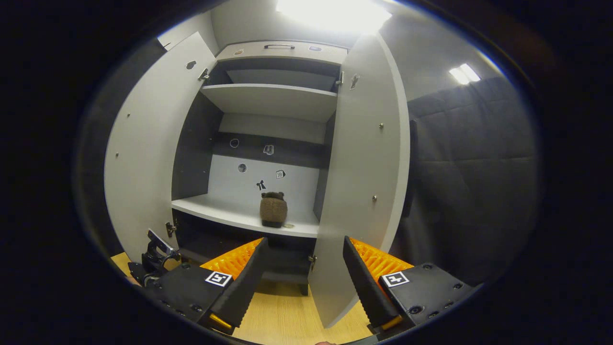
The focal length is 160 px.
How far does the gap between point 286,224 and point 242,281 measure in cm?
35.7

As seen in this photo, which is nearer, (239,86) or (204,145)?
(239,86)

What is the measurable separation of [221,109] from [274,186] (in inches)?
18.24

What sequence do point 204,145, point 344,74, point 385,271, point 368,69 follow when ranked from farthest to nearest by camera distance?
point 204,145 → point 344,74 → point 368,69 → point 385,271

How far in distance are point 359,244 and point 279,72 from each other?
65.0cm

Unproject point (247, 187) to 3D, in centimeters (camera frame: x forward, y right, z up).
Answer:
(62.5, -25.3, -5.7)

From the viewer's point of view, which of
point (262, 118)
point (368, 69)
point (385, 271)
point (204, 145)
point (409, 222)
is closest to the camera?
point (385, 271)

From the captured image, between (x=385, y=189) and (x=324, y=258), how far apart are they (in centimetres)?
22.6

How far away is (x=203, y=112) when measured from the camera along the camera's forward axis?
1.412 feet

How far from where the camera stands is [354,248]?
0.116 meters

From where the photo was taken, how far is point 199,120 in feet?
1.390

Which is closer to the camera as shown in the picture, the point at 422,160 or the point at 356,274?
the point at 356,274

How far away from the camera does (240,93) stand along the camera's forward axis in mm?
411

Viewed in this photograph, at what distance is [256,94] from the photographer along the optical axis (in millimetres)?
426

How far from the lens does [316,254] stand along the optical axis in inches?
13.38

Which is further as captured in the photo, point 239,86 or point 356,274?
point 239,86

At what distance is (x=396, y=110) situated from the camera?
0.132 meters

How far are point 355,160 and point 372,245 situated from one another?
14.7cm

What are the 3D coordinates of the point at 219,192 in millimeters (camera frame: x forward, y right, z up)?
(610, -390, -87)

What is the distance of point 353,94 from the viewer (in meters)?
0.264

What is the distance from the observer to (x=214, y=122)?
1.759 feet

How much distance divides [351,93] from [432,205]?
2.723 feet

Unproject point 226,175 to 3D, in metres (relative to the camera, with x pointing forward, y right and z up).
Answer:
(0.614, -0.351, 0.001)
